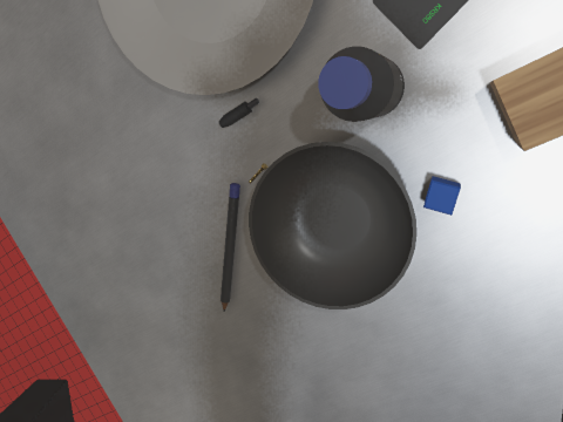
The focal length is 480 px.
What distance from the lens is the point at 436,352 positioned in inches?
16.37

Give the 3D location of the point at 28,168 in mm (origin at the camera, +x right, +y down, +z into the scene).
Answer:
(-266, -45, 526)

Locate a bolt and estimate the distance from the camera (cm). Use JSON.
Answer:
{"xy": [263, 167], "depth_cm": 42.7}

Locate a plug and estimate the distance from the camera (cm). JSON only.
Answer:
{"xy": [237, 113], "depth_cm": 41.9}

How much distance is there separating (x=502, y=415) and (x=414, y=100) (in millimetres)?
278

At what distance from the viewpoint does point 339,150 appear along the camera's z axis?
1.239 ft

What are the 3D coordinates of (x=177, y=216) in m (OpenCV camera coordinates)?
(-0.100, 0.005, 0.476)

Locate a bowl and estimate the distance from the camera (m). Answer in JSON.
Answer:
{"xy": [332, 225], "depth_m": 0.419}

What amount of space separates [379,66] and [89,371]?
60.94 inches

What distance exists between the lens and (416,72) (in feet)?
1.220

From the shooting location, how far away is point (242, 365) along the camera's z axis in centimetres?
48.8

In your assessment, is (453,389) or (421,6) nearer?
(421,6)

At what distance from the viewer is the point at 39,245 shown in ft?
1.788

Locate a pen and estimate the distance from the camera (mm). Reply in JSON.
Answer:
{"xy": [230, 244], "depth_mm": 452}

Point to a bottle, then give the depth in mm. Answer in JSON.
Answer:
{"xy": [360, 84], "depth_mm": 279}

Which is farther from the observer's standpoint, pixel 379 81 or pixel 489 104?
pixel 489 104

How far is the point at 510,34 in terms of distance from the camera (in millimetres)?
344

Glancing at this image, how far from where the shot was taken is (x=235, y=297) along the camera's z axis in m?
0.474

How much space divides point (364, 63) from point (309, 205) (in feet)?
0.519

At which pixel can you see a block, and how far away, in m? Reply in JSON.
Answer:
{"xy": [442, 196], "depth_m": 0.364}

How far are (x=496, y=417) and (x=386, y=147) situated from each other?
25.2 centimetres

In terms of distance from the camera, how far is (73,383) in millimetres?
1600
